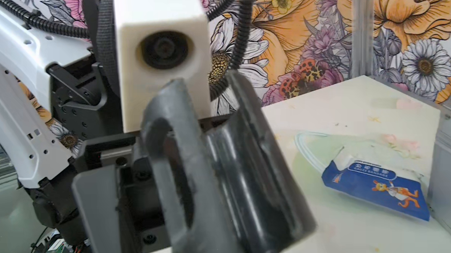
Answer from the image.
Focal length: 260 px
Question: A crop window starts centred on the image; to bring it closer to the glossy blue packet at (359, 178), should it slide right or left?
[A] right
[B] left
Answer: [A] right

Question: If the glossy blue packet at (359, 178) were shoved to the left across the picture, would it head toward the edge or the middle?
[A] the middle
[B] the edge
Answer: [A] the middle

